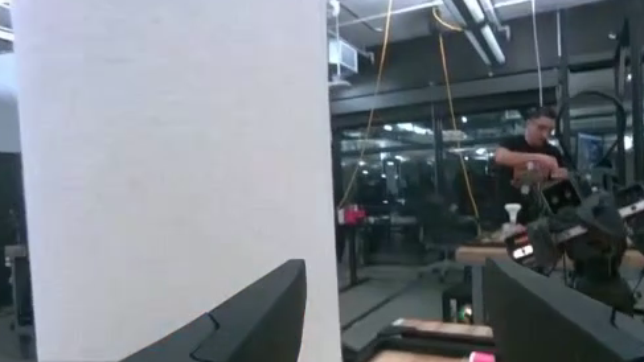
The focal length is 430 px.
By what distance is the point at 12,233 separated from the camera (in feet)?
12.120

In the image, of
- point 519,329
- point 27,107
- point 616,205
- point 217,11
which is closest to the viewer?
point 519,329

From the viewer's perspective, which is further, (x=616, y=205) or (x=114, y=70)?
(x=616, y=205)

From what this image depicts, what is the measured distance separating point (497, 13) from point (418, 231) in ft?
8.236

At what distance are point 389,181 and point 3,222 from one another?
3.623 m

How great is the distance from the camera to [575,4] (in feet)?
13.717

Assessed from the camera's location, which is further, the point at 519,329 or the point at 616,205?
the point at 616,205

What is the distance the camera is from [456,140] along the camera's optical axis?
4.695 metres

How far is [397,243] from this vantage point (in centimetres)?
490.3

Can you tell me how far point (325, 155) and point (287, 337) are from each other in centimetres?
17.8

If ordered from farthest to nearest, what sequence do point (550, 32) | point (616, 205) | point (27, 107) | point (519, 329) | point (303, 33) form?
point (550, 32) → point (616, 205) → point (303, 33) → point (27, 107) → point (519, 329)

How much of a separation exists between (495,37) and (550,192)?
448.9 cm

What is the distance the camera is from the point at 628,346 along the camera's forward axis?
0.057 m

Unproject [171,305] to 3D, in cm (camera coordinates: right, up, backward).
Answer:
(-6.0, -5.1, -17.6)

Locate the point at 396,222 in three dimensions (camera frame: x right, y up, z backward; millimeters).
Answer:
(867, -487, -4905)

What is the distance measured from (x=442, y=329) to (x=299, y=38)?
72.4 centimetres

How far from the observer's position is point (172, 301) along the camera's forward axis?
17.7 centimetres

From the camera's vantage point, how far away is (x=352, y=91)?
5185mm

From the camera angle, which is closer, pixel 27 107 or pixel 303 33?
pixel 27 107

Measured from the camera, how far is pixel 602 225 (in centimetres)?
47.3

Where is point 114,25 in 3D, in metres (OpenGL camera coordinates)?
(-0.079, 0.059, -0.175)

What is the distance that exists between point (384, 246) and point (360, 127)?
56.69 inches

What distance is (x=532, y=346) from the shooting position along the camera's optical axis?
7.8 cm
